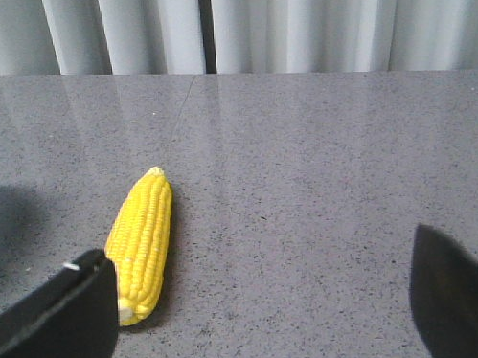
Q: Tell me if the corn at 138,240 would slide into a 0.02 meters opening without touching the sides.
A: Nope.
